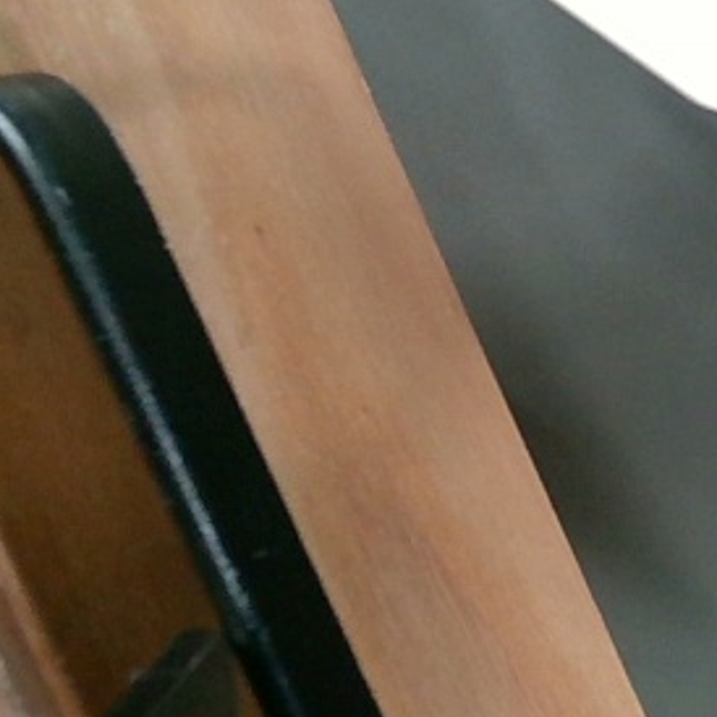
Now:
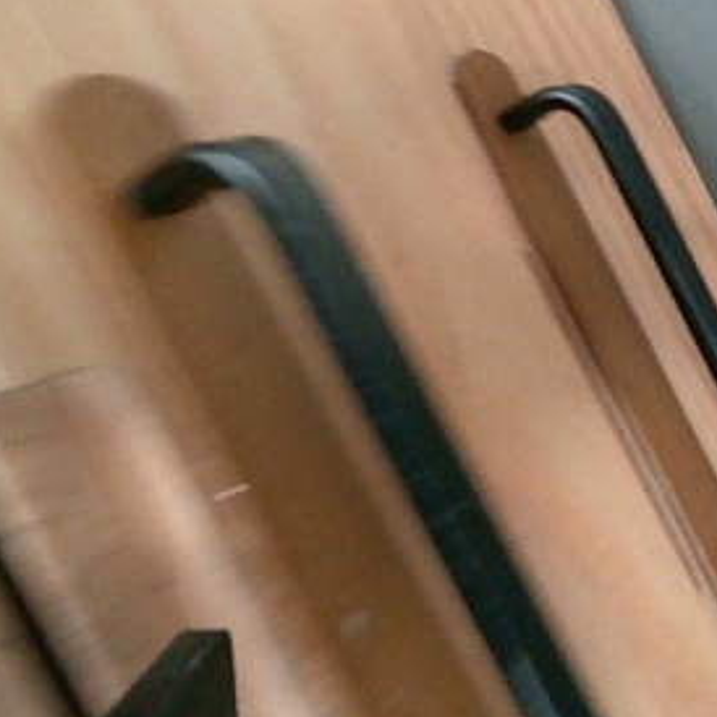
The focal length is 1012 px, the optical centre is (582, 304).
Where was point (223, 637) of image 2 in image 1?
on the gripper
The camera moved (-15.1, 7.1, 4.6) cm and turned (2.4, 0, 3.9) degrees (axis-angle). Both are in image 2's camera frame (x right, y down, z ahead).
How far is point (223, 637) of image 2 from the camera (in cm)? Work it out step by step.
Match in image 1: it moves with the camera, so can't triangulate
Estimated depth: about 13.8 cm
